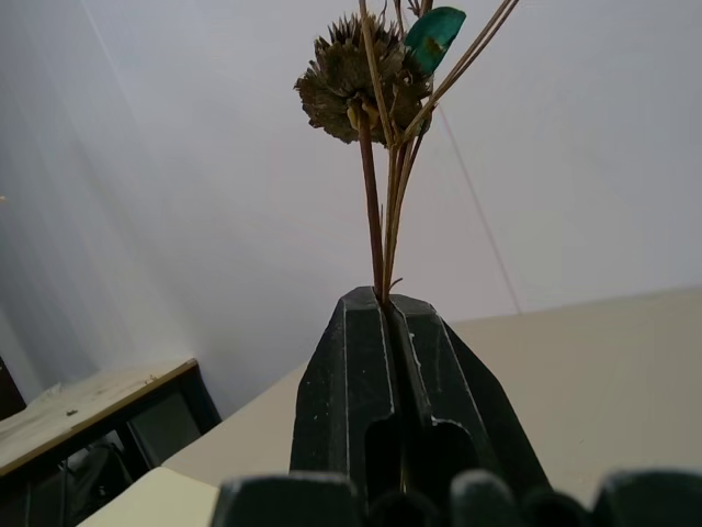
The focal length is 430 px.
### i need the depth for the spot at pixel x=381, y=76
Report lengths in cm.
9.5 centimeters.

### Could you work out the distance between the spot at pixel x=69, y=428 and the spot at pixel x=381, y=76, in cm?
122.0 centimeters.

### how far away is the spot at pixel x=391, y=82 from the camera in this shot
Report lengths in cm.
9.6 centimeters.

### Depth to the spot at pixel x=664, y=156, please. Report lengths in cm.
46.4 centimeters.

